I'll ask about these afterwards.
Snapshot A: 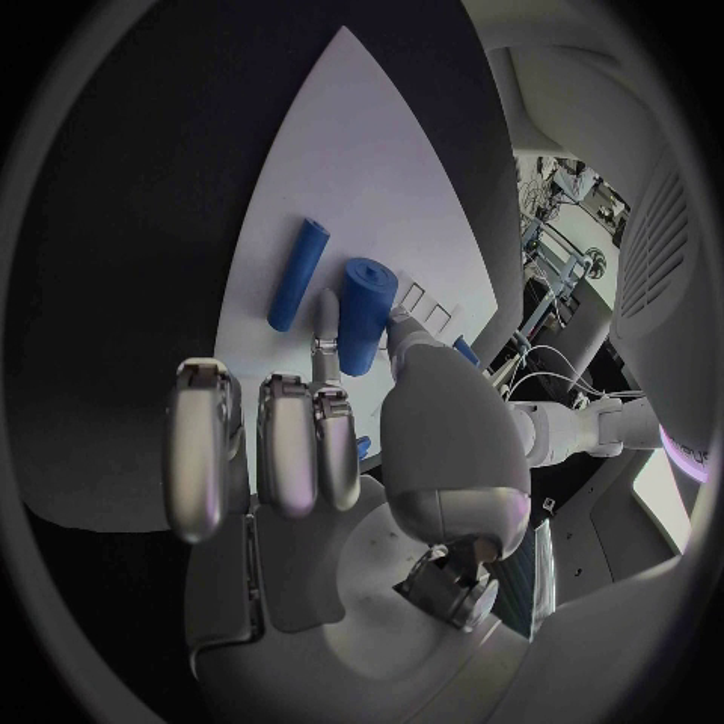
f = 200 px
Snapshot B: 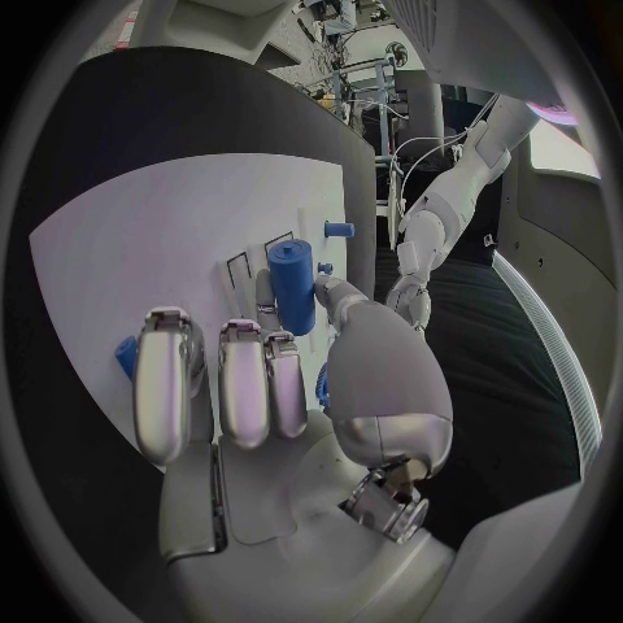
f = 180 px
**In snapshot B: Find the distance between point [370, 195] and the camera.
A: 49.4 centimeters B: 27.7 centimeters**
A

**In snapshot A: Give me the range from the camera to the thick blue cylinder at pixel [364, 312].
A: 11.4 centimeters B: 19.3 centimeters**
A

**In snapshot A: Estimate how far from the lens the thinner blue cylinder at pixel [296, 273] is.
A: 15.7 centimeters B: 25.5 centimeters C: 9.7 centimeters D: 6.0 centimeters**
C

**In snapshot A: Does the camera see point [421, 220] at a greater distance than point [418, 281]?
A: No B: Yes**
A

